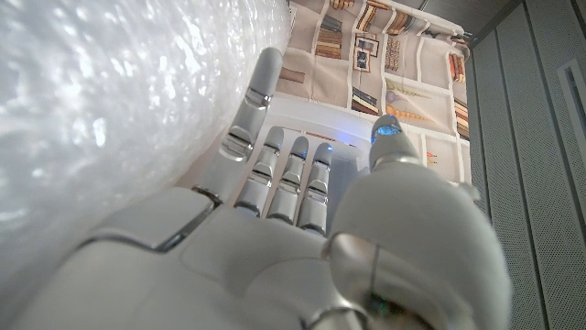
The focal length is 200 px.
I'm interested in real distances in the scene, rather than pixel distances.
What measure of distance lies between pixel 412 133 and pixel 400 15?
0.553 metres

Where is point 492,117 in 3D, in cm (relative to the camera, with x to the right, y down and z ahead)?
(146.6, -37.3, 152.9)

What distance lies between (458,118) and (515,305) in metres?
1.037

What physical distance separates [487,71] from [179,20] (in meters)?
2.401

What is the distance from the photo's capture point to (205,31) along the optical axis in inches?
3.96

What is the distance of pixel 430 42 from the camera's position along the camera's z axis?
0.940 meters

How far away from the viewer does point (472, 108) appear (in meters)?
1.736

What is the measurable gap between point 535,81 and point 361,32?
131.6 cm

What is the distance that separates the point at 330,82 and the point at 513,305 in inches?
57.97

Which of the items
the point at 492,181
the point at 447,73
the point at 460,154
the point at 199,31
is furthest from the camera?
the point at 492,181

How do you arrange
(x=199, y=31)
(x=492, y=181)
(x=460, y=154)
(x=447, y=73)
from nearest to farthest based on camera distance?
1. (x=199, y=31)
2. (x=460, y=154)
3. (x=447, y=73)
4. (x=492, y=181)

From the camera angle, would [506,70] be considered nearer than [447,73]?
No

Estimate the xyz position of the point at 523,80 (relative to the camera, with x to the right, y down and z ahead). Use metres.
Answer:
(1.542, -0.575, 1.388)

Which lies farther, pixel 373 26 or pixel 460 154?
pixel 373 26

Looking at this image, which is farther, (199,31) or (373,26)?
(373,26)

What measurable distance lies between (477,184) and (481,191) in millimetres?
54

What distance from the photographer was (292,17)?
83.2 centimetres

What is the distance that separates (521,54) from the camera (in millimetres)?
1458

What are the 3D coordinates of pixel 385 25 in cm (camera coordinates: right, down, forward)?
(40.8, -62.1, 93.6)

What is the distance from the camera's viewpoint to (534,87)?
131.1 centimetres

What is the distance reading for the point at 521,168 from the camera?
4.106 ft

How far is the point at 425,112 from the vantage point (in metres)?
0.818

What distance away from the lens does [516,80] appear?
143.4 cm
